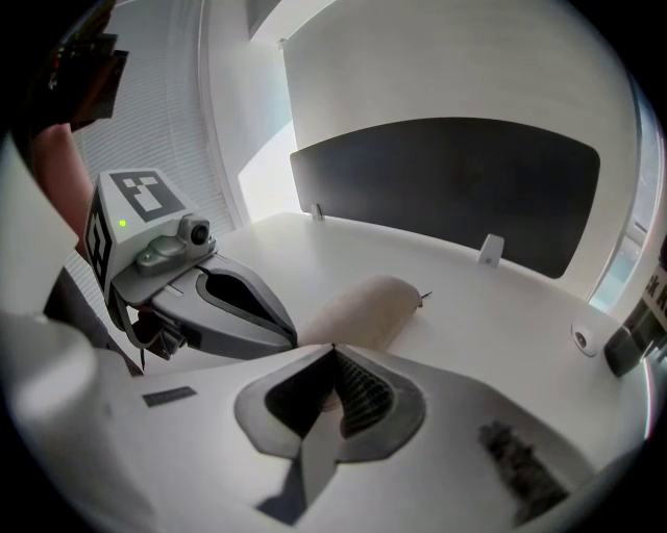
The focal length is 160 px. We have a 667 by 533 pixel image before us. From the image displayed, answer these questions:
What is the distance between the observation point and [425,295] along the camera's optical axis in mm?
206

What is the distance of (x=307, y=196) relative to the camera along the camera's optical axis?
547 millimetres

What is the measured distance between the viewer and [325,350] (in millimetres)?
98

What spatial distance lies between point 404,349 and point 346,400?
3.73 inches

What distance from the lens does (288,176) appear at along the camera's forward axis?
0.76 m

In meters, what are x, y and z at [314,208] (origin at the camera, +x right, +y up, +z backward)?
(-0.075, 0.206, -0.546)

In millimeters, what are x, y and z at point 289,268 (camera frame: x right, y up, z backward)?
(-96, -5, -321)

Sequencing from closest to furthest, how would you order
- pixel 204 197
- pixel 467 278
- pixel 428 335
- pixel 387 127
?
pixel 428 335 → pixel 467 278 → pixel 387 127 → pixel 204 197

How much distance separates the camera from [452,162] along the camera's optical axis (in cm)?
20.3

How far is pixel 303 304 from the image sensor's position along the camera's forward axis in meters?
0.23

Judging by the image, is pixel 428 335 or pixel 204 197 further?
pixel 204 197

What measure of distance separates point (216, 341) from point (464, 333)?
0.24 m

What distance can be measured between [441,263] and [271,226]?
1.932 ft

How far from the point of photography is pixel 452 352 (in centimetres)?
13.4

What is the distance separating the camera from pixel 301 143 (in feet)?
2.14

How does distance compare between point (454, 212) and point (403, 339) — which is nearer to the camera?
point (403, 339)

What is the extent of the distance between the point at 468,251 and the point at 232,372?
401 millimetres

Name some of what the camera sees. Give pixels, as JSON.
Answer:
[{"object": "glasses case", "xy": [365, 306]}]
